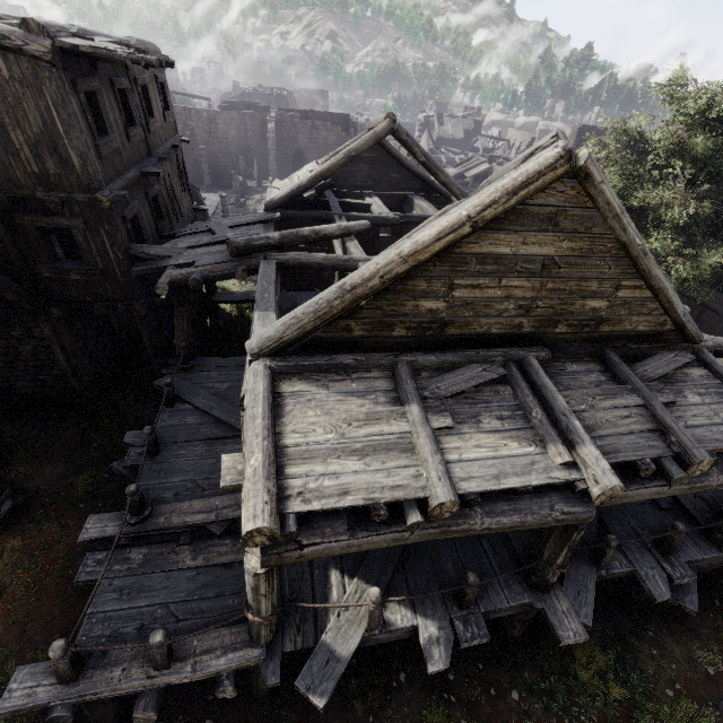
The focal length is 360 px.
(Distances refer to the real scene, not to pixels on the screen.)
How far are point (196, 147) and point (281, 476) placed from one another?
1679 inches

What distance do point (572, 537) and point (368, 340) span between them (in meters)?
4.22

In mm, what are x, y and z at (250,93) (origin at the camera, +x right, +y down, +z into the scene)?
(-18680, -45042, 60688)

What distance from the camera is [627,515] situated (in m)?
7.47

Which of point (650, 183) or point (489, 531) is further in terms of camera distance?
point (650, 183)

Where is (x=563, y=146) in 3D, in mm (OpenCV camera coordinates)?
(2576, -2749, 4617)

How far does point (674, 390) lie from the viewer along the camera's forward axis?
6.46 metres

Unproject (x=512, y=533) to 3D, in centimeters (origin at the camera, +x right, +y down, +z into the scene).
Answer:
(285, 325, 683)

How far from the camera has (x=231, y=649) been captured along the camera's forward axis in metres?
5.05

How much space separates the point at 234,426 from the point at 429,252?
592cm

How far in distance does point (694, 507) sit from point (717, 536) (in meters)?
0.67

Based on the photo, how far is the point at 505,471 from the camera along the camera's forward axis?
4.84m

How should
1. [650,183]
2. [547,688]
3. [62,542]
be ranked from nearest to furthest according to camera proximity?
[547,688]
[62,542]
[650,183]

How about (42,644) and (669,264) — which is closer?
(42,644)

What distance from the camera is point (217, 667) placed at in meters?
4.89

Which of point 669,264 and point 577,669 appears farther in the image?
point 669,264

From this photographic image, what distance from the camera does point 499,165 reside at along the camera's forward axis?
42.9 m

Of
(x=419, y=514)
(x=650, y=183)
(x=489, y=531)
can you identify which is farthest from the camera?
(x=650, y=183)

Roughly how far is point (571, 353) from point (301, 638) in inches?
255

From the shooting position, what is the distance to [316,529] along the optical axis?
4.36 metres

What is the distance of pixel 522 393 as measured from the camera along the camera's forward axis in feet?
18.8

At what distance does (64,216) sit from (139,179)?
9.30 ft

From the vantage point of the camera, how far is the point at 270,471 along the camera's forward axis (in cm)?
432
